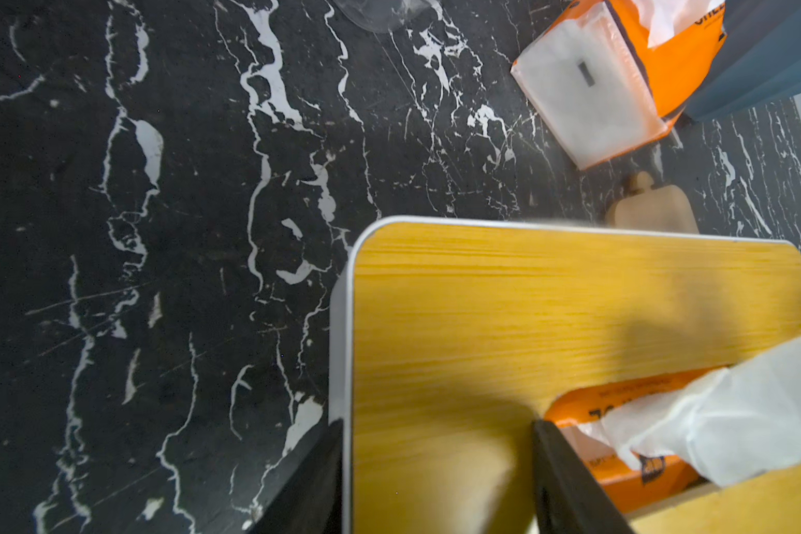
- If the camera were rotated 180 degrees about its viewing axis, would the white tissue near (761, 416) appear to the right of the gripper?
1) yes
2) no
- 2)
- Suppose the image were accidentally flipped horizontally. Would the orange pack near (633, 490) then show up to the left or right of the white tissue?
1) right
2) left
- 1)
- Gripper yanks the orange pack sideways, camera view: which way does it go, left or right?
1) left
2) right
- 1)
